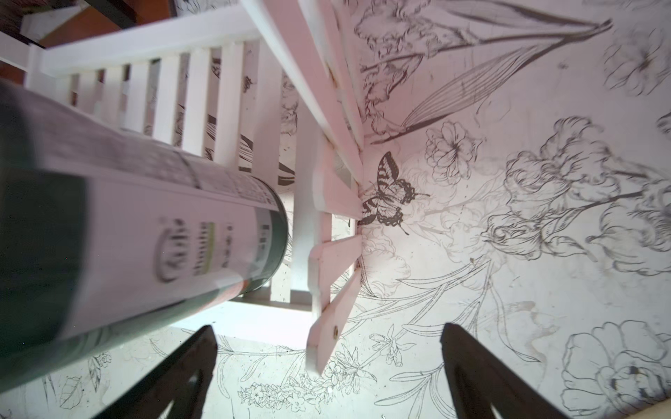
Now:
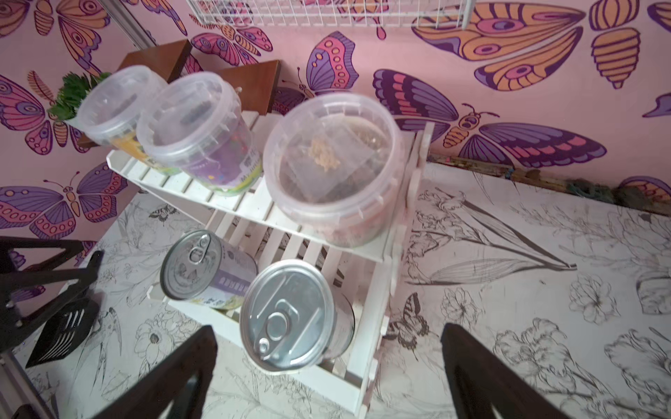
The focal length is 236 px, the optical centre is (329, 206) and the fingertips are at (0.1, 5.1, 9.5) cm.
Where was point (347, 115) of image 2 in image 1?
out of view
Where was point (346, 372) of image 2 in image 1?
[291, 292]
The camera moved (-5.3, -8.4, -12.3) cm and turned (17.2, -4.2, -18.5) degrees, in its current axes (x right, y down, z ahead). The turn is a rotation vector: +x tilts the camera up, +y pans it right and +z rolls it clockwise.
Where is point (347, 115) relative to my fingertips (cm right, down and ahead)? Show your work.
In image 1: out of view, so can't triangulate
Estimated depth ≈ 12.6 cm
Right of the camera ≈ 0.9 cm
Down from the camera ≈ -4.5 cm
From the fingertips = (right, down, depth) − fingertips = (0.9, -4.5, 12.6) − (0.1, 5.1, 9.5) = (0.8, -9.6, 3.1) cm
If I closed now, would that point be between the fingertips? no
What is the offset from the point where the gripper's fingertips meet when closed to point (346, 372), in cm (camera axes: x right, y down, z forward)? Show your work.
In image 1: (291, 292)
Lens distortion: small
Corrected for the turn = (291, 292) rotated by (-17.2, 4.2, 18.5) degrees = (262, 364)
Parallax in x = 262 − 346 = -84 px
Pixels from centre = 262 − 329 = -67 px
Depth = (focal length × move right − pixels from centre × move ahead) ÷ parallax = (236 × (-5.3) − (-67) × (-12.3)) ÷ (-84) = (-1250.8 − 824.1) ÷ (-84) = -2074.9 ÷ (-84) = 24.7 cm
Right of the camera ≈ 1.7 cm
Down from the camera ≈ 16.3 cm
From the fingertips = (right, down, depth) − fingertips = (1.7, 16.3, 24.7) − (0.1, 5.1, 9.5) = (1.6, 11.2, 15.2) cm
If I closed now, would that point be between the fingertips? no
